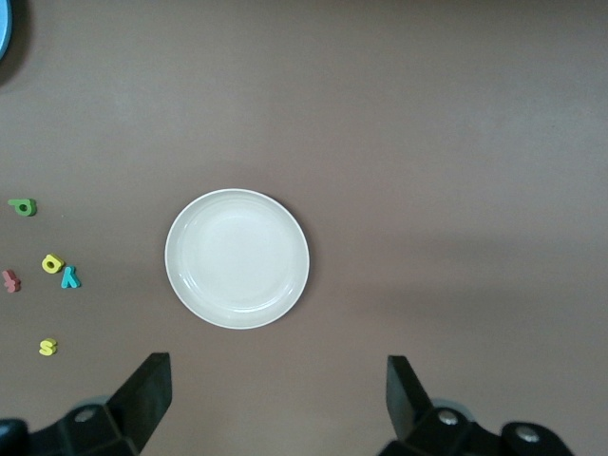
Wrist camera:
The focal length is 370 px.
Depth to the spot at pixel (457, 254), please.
51.4 centimetres or so.
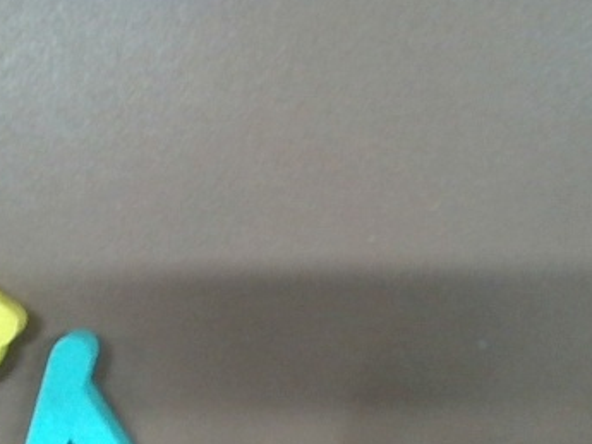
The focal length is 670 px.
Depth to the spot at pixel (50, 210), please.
13.7 centimetres or so.
